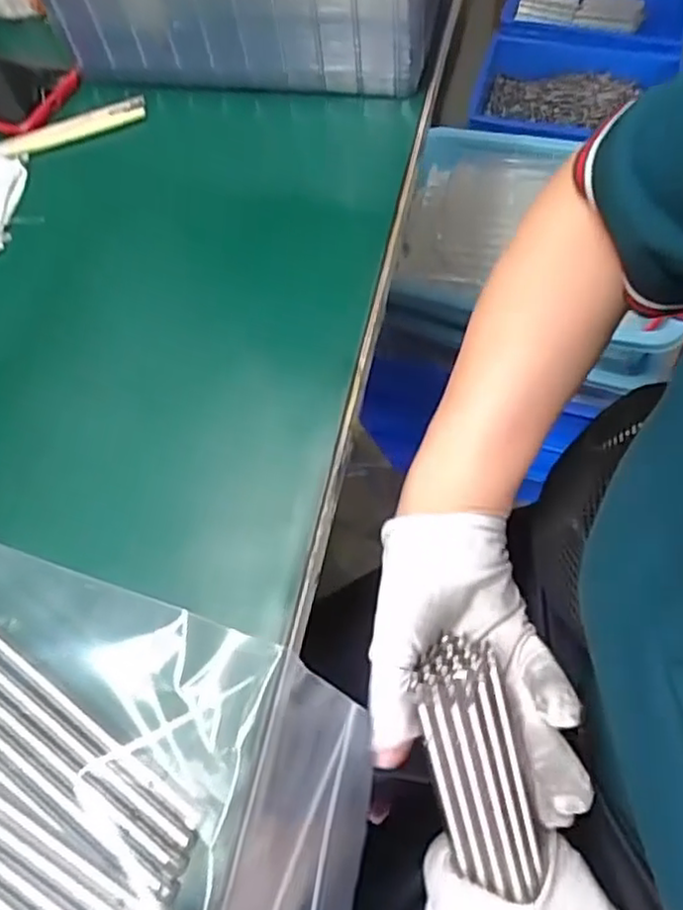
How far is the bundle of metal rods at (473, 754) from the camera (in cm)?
32.6
